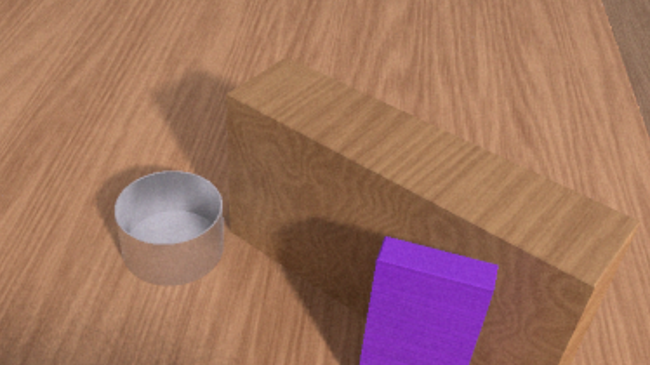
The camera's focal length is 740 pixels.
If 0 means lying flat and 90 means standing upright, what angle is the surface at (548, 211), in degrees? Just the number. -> 0
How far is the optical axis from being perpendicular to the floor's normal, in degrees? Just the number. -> 41
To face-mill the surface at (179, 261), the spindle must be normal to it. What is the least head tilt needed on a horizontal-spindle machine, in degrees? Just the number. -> 1
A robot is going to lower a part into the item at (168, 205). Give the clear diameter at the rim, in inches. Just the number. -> 3
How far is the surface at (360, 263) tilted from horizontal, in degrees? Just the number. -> 90
